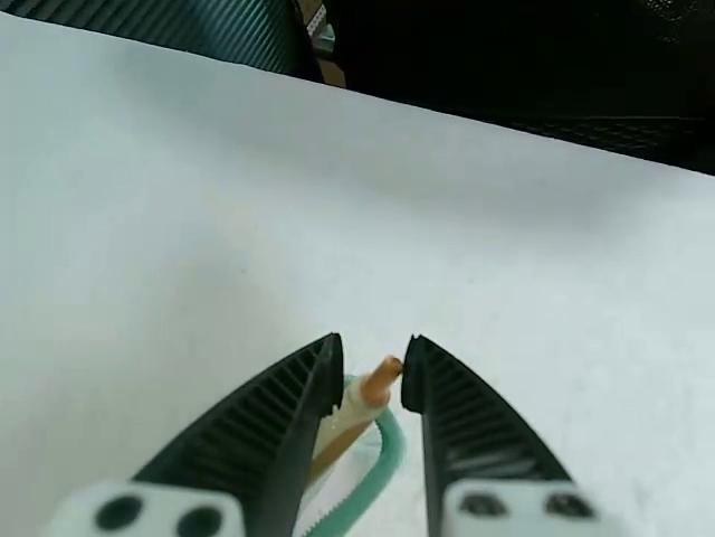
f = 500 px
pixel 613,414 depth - 320 millimeters
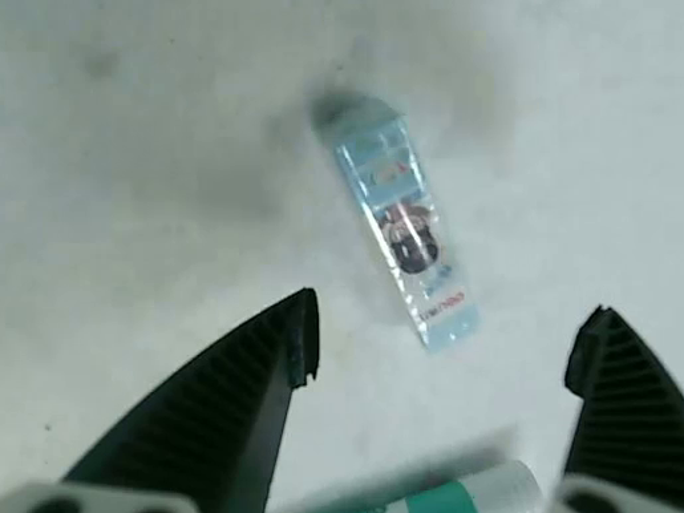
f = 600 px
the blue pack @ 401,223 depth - 156 millimeters
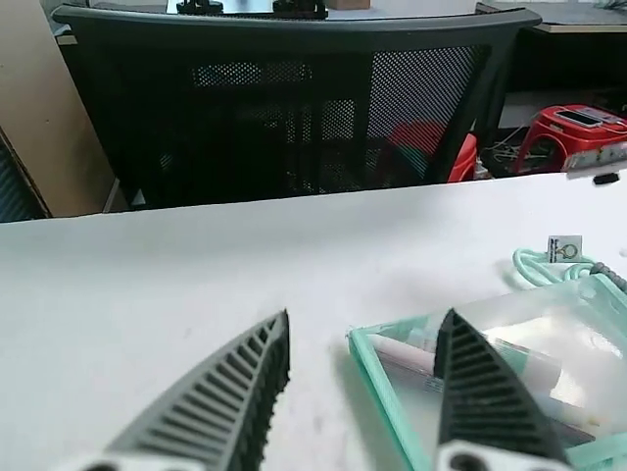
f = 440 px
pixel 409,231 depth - 444 millimeters
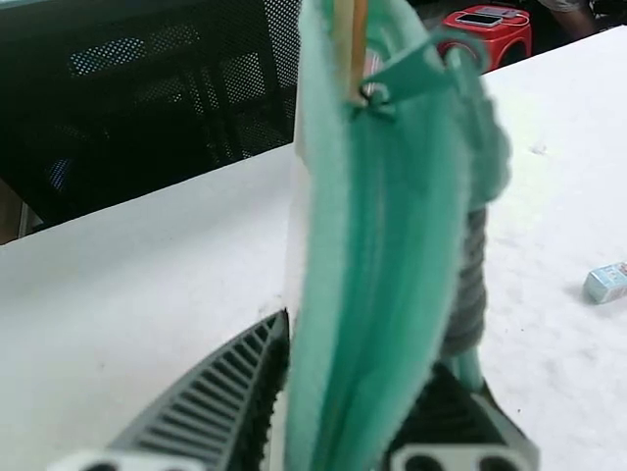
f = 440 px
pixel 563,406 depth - 241 millimeters
